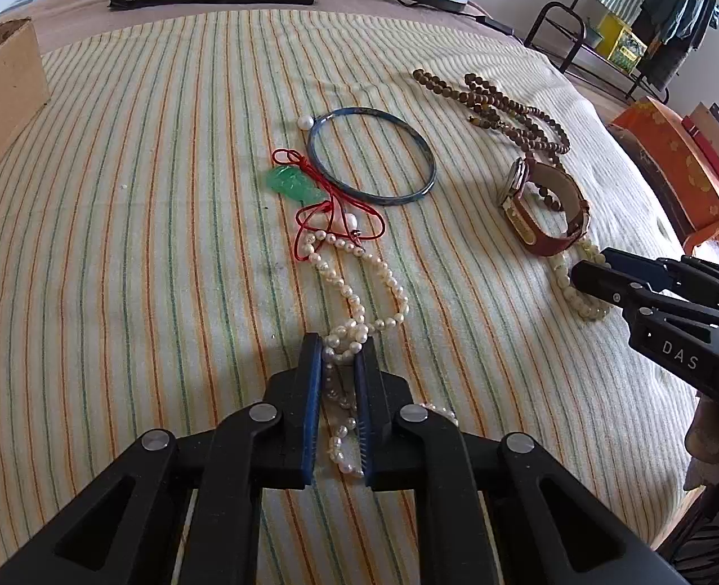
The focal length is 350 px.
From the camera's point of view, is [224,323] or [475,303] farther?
[475,303]

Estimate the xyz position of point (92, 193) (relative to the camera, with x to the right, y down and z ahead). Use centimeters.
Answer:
(-11.9, -4.1, 11.6)

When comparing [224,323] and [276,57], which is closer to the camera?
[224,323]

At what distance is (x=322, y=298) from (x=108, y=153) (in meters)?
0.13

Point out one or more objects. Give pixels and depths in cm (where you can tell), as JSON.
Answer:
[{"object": "blue bangle", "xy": [371, 156]}, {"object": "pearl necklace", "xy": [363, 291]}, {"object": "red cord", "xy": [334, 209]}, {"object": "striped blanket", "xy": [108, 241], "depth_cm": 11.1}]

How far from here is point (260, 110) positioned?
0.537 ft

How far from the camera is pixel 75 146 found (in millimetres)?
123

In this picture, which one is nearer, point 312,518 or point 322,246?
point 312,518

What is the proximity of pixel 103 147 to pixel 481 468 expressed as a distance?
0.20m

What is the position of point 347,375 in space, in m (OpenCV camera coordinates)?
(-0.004, 0.029, 0.118)

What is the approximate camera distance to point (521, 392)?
0.438 ft

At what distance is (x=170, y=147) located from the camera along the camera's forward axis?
0.14 m

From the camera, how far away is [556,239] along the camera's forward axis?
6.34 inches

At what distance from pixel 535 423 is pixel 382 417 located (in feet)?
0.30

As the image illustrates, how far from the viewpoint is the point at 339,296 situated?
0.13 m

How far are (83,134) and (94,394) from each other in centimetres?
13.8

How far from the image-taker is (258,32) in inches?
8.09

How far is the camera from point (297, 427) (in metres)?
0.07
